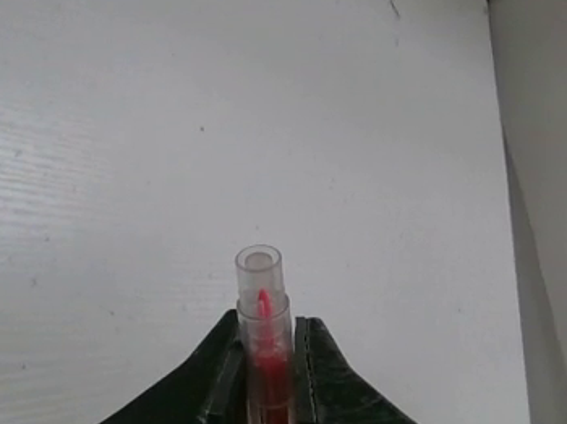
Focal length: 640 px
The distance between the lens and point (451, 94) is 653 millimetres.
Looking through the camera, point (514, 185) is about 830 millimetres away.
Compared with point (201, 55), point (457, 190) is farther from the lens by 270 millimetres.
